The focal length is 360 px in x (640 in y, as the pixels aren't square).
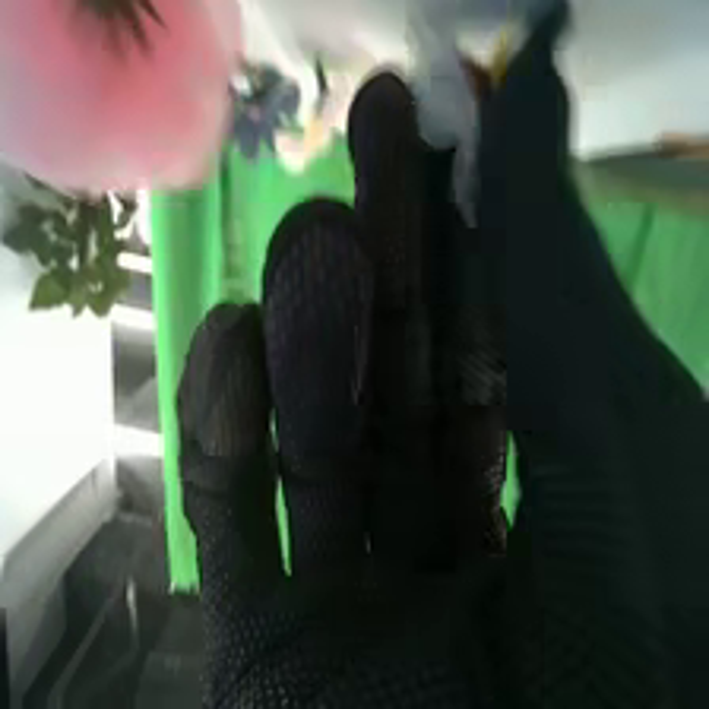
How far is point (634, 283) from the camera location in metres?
1.134

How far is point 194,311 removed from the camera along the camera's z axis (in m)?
1.188

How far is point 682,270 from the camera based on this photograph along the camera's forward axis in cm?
113.6

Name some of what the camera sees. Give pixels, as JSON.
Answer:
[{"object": "pale blossom", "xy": [447, 118]}]

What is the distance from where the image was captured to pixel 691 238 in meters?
1.128

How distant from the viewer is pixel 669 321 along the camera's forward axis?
115.1 centimetres
